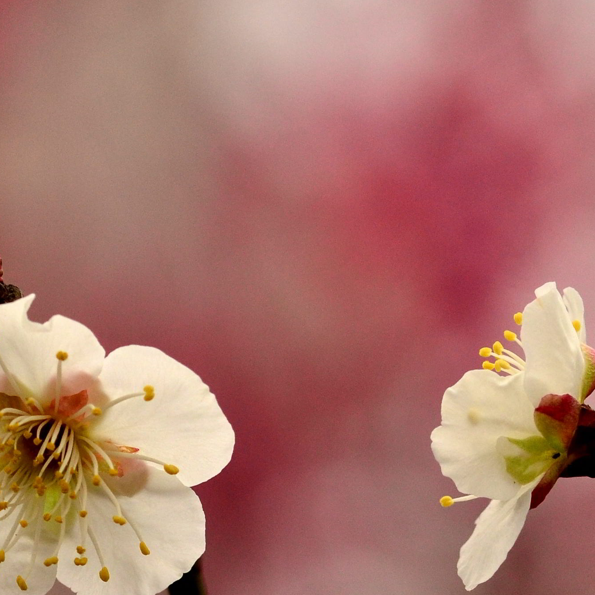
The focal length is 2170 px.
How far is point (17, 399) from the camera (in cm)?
15.1
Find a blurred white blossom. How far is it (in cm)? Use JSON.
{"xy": [514, 422], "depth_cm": 13.7}
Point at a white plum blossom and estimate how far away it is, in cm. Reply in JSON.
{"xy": [44, 464], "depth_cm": 15.1}
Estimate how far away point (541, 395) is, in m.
0.134
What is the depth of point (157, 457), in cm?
14.7
